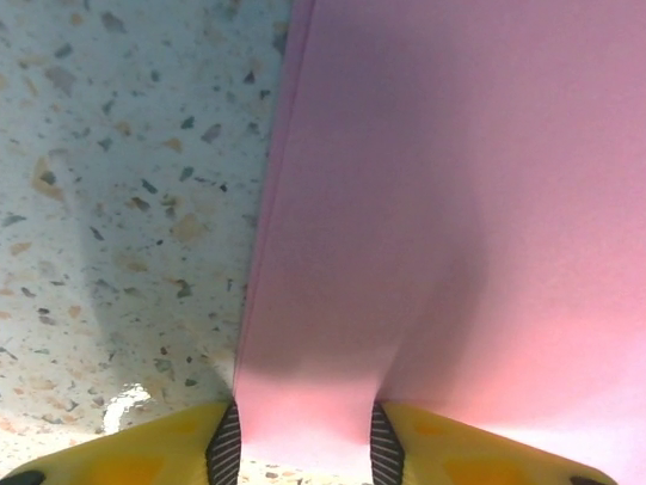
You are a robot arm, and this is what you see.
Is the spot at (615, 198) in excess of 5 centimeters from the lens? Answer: Yes
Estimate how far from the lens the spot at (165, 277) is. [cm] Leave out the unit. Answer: 7.3
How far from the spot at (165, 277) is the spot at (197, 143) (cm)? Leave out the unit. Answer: 2.3
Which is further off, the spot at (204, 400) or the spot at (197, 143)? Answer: spot at (204, 400)
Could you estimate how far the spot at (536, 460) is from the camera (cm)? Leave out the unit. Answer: 6.7
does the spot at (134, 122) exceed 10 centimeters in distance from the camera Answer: No
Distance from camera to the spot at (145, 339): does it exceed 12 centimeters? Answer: No
